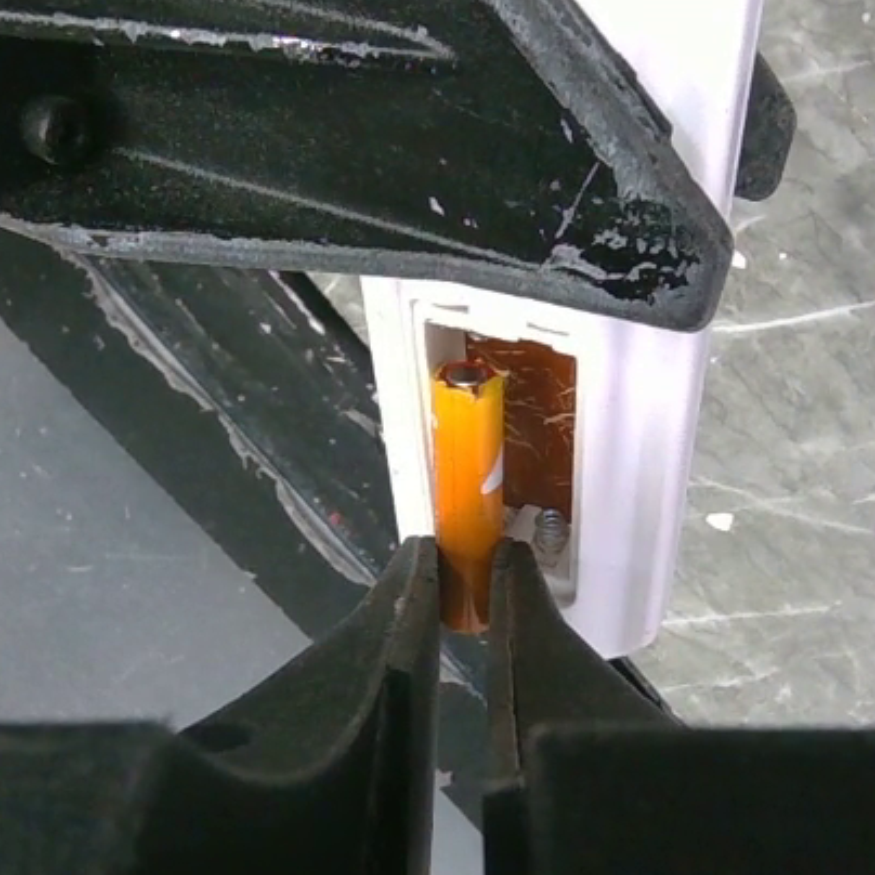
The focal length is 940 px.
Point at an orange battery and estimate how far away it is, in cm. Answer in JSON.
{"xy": [464, 384], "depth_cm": 12.7}
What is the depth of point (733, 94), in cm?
9.3
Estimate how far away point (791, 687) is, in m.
0.403
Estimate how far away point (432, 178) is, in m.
0.096
